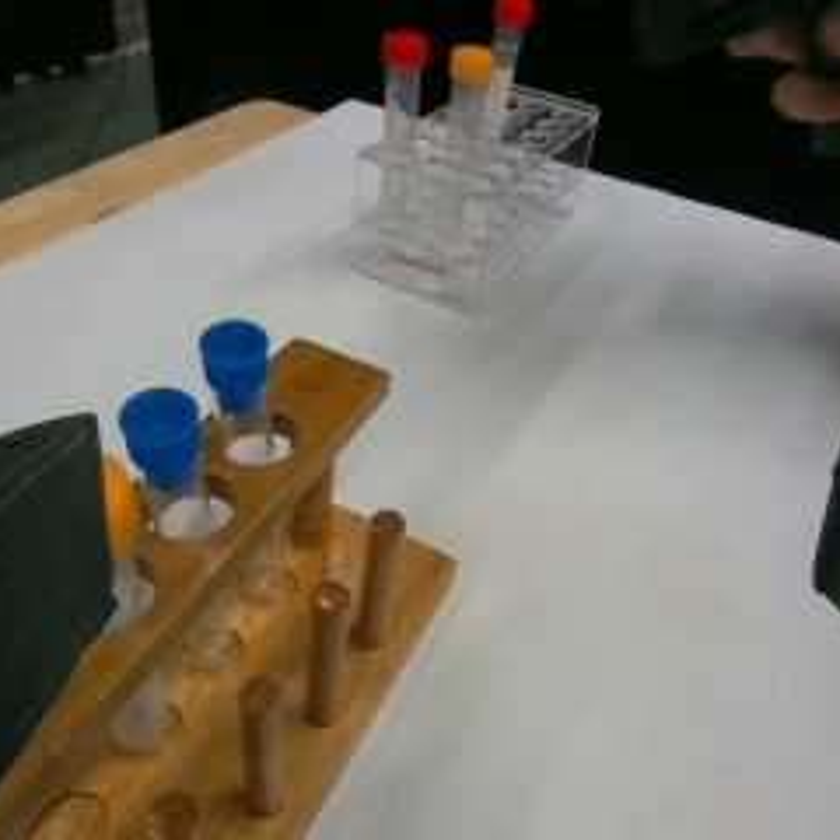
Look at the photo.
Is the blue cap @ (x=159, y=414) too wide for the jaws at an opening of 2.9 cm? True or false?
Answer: False.
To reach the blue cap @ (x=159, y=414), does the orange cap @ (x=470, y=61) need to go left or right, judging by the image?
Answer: Left.
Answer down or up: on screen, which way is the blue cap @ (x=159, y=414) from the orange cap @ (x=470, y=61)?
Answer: Down.
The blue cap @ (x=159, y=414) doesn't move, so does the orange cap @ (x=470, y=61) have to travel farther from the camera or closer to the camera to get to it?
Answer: Closer.
